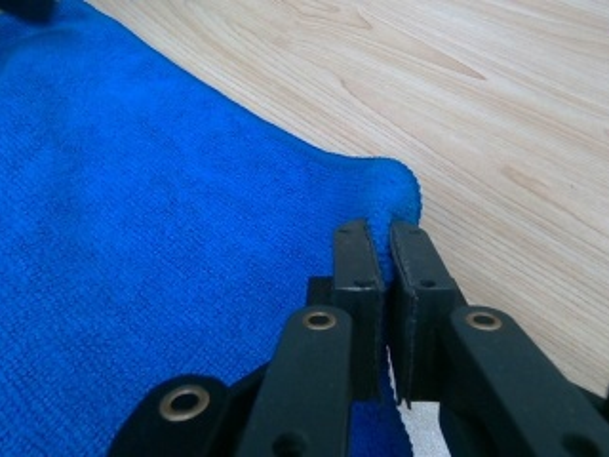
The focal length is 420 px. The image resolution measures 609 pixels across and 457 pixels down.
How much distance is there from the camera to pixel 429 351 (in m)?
0.07

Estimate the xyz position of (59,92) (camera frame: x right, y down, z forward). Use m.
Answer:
(-0.110, -0.062, 0.197)

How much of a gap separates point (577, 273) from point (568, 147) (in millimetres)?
68

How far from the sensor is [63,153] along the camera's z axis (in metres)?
0.18

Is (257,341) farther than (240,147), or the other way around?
(240,147)

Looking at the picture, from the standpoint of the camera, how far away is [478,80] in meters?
0.21

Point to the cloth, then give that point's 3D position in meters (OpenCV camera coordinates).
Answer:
[80,237], at (-0.077, 0.003, 0.149)

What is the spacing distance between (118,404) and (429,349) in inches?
2.95

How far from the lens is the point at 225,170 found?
17.3 centimetres

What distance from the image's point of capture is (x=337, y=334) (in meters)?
0.07

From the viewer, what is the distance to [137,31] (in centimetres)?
23.6

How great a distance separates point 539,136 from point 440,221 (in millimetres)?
74

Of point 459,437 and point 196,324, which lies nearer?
point 459,437

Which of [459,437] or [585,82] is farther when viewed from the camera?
[585,82]

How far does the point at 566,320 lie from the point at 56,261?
0.17 meters

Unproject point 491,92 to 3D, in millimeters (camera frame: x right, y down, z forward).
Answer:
(96, -69, 203)

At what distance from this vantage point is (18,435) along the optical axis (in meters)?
0.10

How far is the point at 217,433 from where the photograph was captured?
52 mm
